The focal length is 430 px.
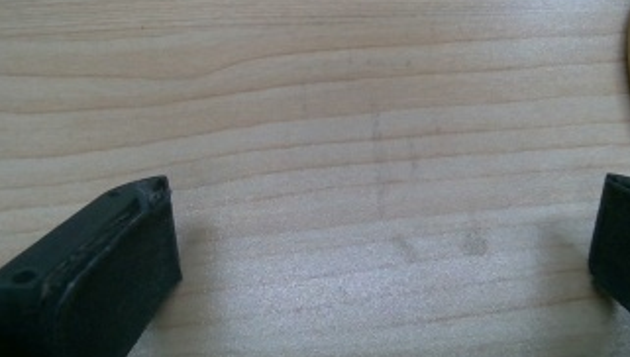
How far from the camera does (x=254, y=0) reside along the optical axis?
14.3 cm

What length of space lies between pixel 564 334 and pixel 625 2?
113 millimetres

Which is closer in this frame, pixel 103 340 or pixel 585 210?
pixel 103 340

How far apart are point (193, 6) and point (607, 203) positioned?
132 millimetres

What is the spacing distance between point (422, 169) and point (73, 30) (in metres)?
0.120

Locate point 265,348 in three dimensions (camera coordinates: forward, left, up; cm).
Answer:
(10.1, 1.1, -4.0)

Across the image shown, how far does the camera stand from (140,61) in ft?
0.441

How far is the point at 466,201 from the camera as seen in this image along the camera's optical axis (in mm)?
112

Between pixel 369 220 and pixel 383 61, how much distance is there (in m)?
0.052

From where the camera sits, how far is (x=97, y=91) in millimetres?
131

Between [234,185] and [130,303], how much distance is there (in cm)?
4.9

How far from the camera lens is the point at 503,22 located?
0.443 ft

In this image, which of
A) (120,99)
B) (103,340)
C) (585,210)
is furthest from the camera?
(120,99)

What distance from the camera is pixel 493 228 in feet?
0.357

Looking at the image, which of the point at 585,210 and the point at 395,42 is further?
the point at 395,42

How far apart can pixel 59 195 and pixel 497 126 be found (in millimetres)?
123

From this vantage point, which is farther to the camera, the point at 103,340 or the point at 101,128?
the point at 101,128

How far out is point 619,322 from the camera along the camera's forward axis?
9.8cm

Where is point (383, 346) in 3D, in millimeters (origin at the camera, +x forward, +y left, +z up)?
(100, -16, -39)

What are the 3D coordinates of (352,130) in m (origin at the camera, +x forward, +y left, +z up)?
(0.122, -0.011, 0.014)

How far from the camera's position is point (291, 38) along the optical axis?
136 mm

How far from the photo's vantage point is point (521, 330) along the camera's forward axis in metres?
0.099

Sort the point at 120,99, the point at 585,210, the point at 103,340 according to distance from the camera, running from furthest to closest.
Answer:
the point at 120,99 → the point at 585,210 → the point at 103,340
